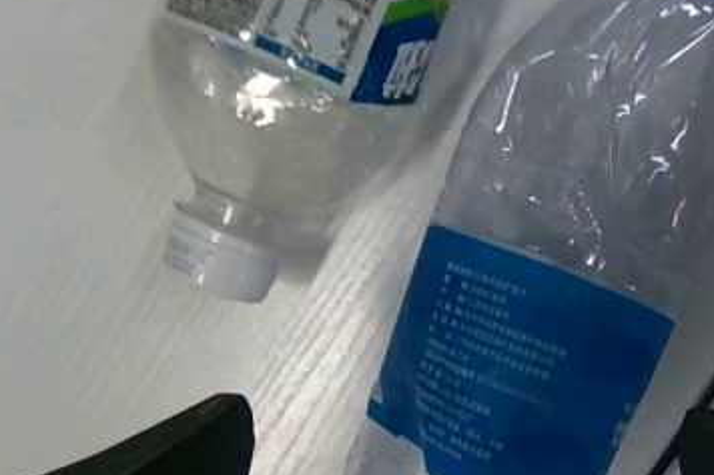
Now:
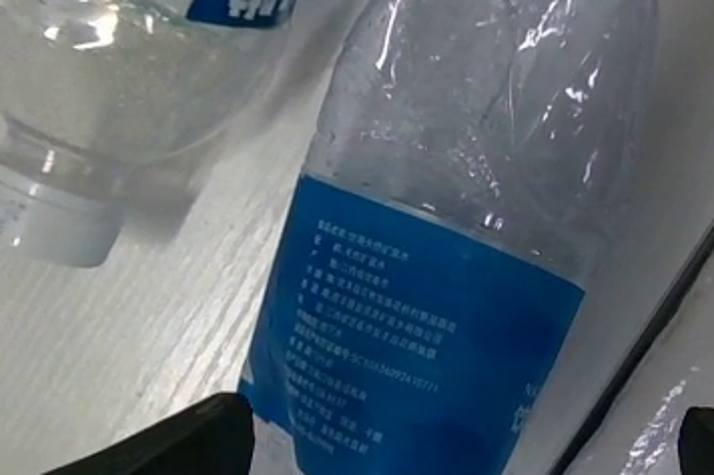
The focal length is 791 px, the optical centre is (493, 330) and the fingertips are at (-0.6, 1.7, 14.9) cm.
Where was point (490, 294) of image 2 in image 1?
[594, 324]
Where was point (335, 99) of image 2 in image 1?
[461, 160]
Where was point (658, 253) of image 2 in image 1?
out of view
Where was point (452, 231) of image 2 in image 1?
[561, 270]
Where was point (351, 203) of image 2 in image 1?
[475, 247]
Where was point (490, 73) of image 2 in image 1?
[593, 136]
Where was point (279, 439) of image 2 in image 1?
[408, 450]
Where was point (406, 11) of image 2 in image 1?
[522, 87]
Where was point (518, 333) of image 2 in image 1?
[618, 358]
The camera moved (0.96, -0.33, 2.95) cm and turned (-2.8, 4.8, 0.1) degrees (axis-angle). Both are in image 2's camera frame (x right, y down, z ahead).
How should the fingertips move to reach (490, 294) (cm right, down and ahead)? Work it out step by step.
Same point in image 1: (594, 324)
Lens distortion: small
Corrected for the turn = (594, 324) rotated by (2.8, -4.8, -0.1) degrees = (527, 285)
Shift in x = 527 - 490 = 37 px
Pixels from centre = 527 - 493 = 34 px
Depth = (focal length × move right - pixels from centre × move ahead) / shift = (791 × 0.96 - 34 × 2.95) / 37 = (759.36 - 100.3) / 37 = 659.06 / 37 = 17.8 cm
Right of the camera = (x - centre x) × depth / focal length = (490 - 493) × 17.8 / 791 = -0.1 cm
Down from the camera = (y - centre y) × depth / focal length = (294 - 330) × 17.8 / 791 = -0.8 cm
Offset = (right, down, depth) - fingertips = (-0.1, -0.8, 17.8) - (-0.6, 1.7, 14.9) = (0.5, -2.5, 2.9) cm
Between the fingers? no
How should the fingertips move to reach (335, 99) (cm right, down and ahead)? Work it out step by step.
Same point in image 1: (461, 160)
Lens distortion: small
Corrected for the turn = (461, 160) rotated by (2.8, -4.8, -0.1) degrees = (393, 118)
Shift in x = 393 - 335 = 58 px
Pixels from centre = 393 - 493 = -100 px
Depth = (focal length × move right - pixels from centre × move ahead) / shift = (791 × 0.96 - (-100) × 2.95) / 58 = (759.36 - (-295)) / 58 = 1054.36 / 58 = 18.2 cm
Right of the camera = (x - centre x) × depth / focal length = (335 - 493) × 18.2 / 791 = -3.6 cm
Down from the camera = (y - centre y) × depth / focal length = (99 - 330) × 18.2 / 791 = -5.3 cm
Offset = (right, down, depth) - fingertips = (-3.6, -5.3, 18.2) - (-0.6, 1.7, 14.9) = (-3.0, -7.0, 3.3) cm
Between the fingers? no
